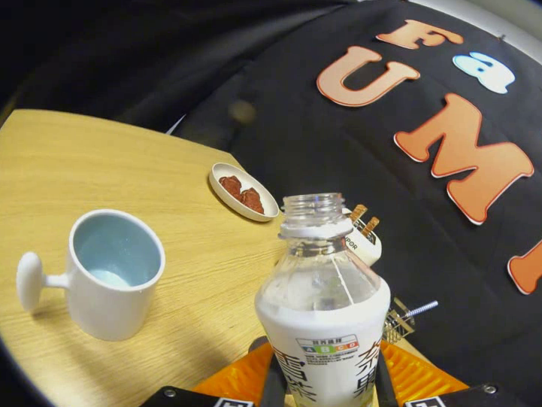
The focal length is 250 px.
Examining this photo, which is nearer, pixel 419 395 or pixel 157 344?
pixel 419 395

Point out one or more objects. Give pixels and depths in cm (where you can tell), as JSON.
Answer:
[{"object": "white ceramic cup", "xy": [110, 274]}, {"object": "wooden tabletop", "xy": [197, 259], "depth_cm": 35.3}]

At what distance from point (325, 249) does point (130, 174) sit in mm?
454

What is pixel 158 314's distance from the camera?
8.99 inches

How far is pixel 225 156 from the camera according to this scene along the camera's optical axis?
0.86m

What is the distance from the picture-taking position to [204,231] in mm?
429

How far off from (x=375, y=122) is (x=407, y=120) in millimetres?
94

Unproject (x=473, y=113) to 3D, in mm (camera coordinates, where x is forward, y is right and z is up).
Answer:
(491, 548, 337)

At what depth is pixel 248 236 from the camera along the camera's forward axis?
493mm

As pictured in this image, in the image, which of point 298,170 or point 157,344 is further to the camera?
point 298,170

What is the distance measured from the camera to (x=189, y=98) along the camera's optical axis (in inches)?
38.53

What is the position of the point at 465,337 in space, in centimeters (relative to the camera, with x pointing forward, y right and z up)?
(42.8, 53.1, -42.3)

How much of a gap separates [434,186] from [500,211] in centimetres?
20.6

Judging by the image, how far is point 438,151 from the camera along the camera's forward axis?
1.763ft

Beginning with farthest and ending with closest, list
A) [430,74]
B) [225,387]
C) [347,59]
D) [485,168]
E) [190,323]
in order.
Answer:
[347,59] → [430,74] → [485,168] → [190,323] → [225,387]

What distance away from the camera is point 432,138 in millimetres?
550

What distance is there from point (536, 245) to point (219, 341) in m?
0.78

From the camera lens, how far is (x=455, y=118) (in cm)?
51.9
